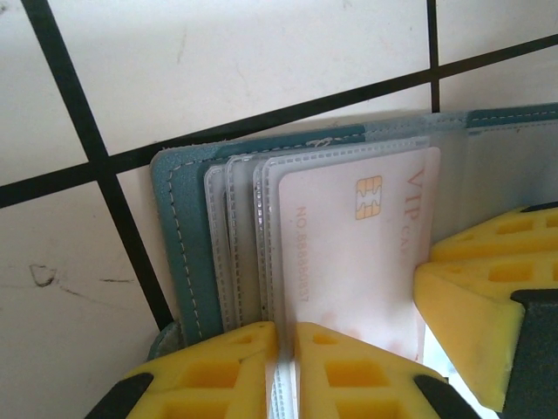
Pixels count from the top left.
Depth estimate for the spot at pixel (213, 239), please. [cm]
8.0 cm
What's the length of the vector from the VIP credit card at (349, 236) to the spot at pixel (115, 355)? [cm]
6.5 cm
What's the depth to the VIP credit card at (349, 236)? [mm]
93 mm
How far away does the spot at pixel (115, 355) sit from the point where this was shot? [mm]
82 mm
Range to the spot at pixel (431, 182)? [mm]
102 mm
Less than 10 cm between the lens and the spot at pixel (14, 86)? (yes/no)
yes
